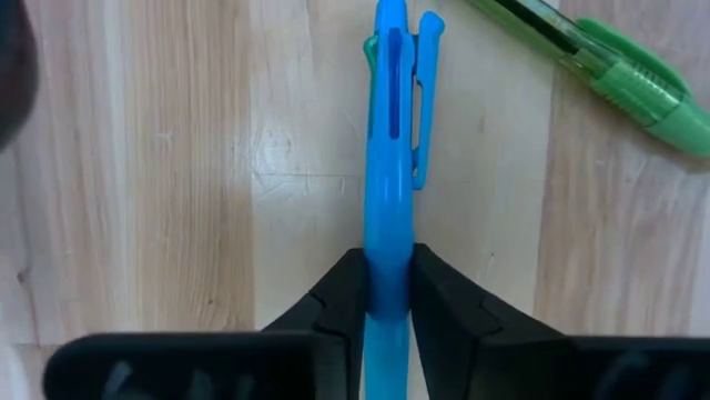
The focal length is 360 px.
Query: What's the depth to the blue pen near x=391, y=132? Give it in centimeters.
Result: Roughly 8.2 centimeters.
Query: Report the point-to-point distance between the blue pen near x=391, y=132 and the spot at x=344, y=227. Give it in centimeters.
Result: Roughly 2.8 centimeters.
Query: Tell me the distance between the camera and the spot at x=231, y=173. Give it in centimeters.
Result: Roughly 9.4 centimeters.
